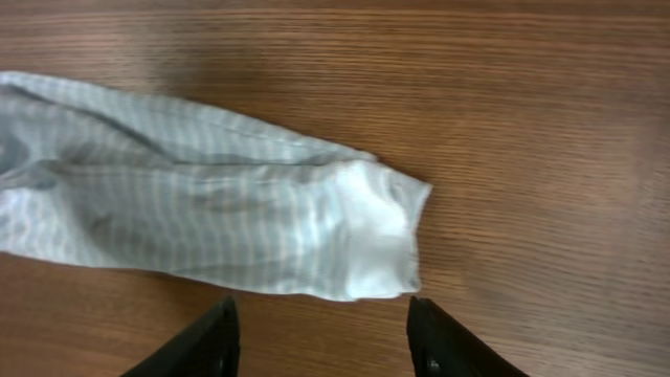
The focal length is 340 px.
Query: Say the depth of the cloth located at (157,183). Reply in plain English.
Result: The cloth located at (157,183) sits about 215mm away.
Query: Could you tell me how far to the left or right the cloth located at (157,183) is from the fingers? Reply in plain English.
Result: 112mm left, roughly.
